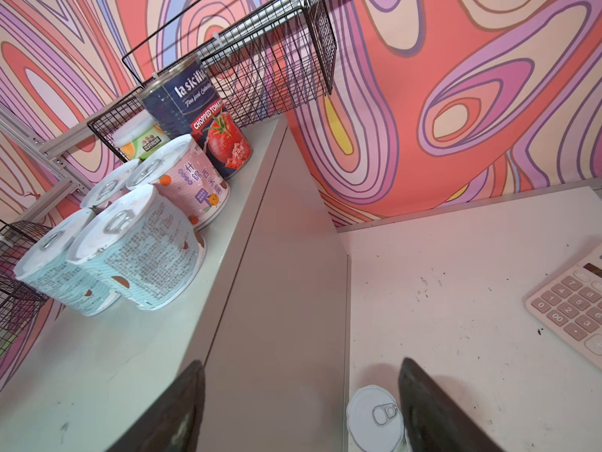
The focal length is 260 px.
| L/R offset from the fingertips to the can at x=141, y=248 | 106 mm left |
| sensor-to-can at x=141, y=248 distance | 177 mm |
